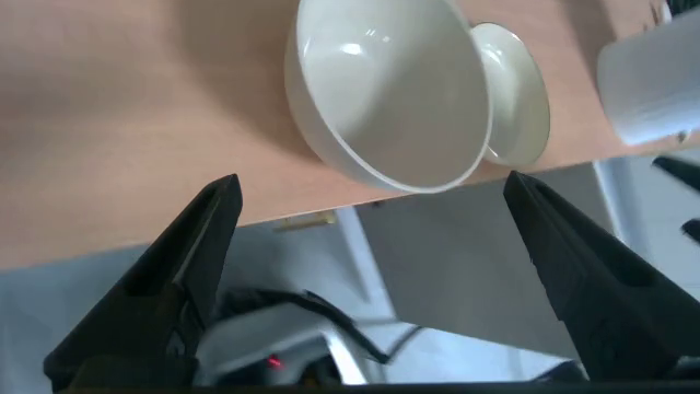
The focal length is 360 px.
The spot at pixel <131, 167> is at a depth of 17.3 cm.
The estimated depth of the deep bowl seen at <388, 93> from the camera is 26.9 cm.
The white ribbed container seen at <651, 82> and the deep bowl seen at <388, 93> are 40.9 cm apart.
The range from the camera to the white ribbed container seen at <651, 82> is 45.1 cm.
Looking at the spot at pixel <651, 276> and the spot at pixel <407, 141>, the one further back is the spot at pixel <407, 141>.
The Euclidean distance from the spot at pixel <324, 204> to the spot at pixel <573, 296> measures 15.8 cm.
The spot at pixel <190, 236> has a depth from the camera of 9.7 cm.
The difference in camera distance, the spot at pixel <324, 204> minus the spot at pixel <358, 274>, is -94.4 cm.
